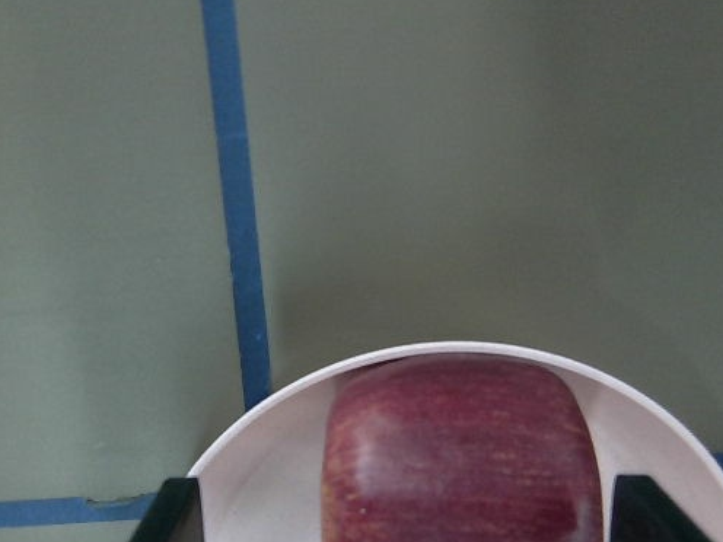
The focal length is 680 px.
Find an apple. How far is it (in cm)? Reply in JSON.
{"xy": [462, 507], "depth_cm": 15.0}
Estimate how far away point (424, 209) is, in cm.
21.4
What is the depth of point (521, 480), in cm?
15.1
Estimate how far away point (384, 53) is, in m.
0.20
